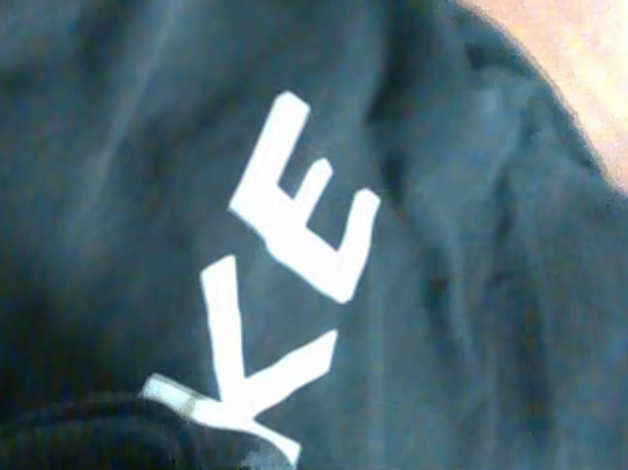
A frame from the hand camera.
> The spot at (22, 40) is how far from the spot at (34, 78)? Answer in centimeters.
Approximately 1.1cm.
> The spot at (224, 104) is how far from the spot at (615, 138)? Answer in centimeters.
Approximately 32.7cm.
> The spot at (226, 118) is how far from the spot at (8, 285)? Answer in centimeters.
Approximately 9.6cm.
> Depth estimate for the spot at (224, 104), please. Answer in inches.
It's roughly 8.9in from the lens.
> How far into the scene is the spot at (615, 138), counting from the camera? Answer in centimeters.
Depth: 46.1cm.
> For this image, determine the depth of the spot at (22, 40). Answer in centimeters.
It's about 17.3cm away.
